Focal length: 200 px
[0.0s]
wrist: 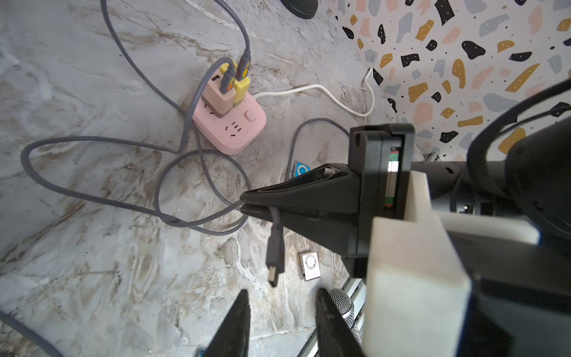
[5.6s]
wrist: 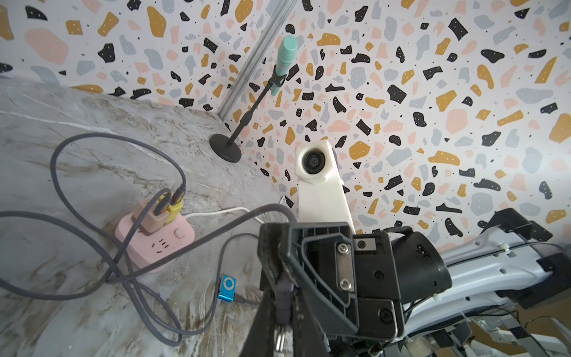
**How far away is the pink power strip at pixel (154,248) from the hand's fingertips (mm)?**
Approximately 299mm.

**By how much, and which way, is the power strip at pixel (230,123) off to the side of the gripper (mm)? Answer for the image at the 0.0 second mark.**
Around 78mm to the left.

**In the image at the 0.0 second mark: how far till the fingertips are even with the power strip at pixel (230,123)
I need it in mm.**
Roughly 253mm.

